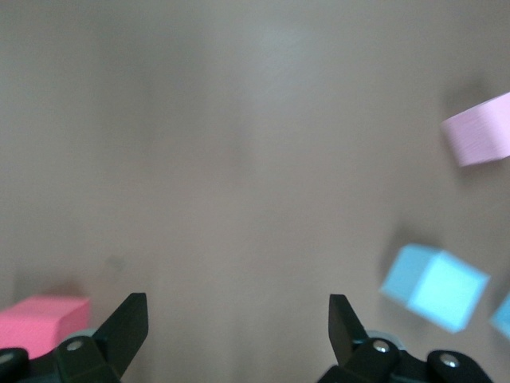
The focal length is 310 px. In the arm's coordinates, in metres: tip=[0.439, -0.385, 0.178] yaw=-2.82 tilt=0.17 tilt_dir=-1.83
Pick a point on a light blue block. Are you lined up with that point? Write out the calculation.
Light blue block: pixel (429, 281)
Going straight down, the gripper lands at: (233, 259)
Offset right in the picture ≈ 0.190 m
Offset up in the picture ≈ -0.018 m
Picture right, in the arm's axes = (cos(yaw), sin(yaw)) = (cos(-2.82), sin(-2.82)) = (-0.949, -0.316)
Picture up, in the arm's axes = (-sin(yaw), cos(yaw)) = (0.316, -0.949)
Move = offset right × picture right + offset up × picture up = 0.190 × (-0.949, -0.316) + (-0.018) × (0.316, -0.949) = (-0.186, -0.043) m
Goal = tip + move = (0.439, -0.385) + (-0.186, -0.043) = (0.253, -0.428) m
Distance to move = √((-0.186)² + (-0.043)²) = 0.191 m
Lined up (within 0.02 m)? 0.191 ≥ 0.02, so no
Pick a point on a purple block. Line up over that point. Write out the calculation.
Purple block: pixel (479, 131)
Going straight down, the gripper lands at: (233, 259)
Offset right in the picture ≈ 0.267 m
Offset up in the picture ≈ 0.137 m
Picture right, in the arm's axes = (cos(yaw), sin(yaw)) = (cos(-2.82), sin(-2.82)) = (-0.949, -0.316)
Picture up, in the arm's axes = (-sin(yaw), cos(yaw)) = (0.316, -0.949)
Move = offset right × picture right + offset up × picture up = 0.267 × (-0.949, -0.316) + 0.137 × (0.316, -0.949) = (-0.210, -0.214) m
Goal = tip + move = (0.439, -0.385) + (-0.210, -0.214) = (0.229, -0.599) m
Distance to move = √((-0.210)² + (-0.214)²) = 0.300 m
Already lined up (within 0.02 m)? 0.300 ≥ 0.02, so no
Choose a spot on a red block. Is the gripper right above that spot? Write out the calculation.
Red block: pixel (40, 322)
Going straight down, the gripper lands at: (233, 259)
Offset right in the picture ≈ -0.173 m
Offset up in the picture ≈ -0.042 m
Picture right, in the arm's axes = (cos(yaw), sin(yaw)) = (cos(-2.82), sin(-2.82)) = (-0.949, -0.316)
Picture up, in the arm's axes = (-sin(yaw), cos(yaw)) = (0.316, -0.949)
Move = offset right × picture right + offset up × picture up = -0.173 × (-0.949, -0.316) + (-0.042) × (0.316, -0.949) = (0.151, 0.095) m
Goal = tip + move = (0.439, -0.385) + (0.151, 0.095) = (0.590, -0.290) m
Distance to move = √(0.151² + 0.095²) = 0.178 m
Lined up (within 0.02 m)? 0.178 ≥ 0.02, so no
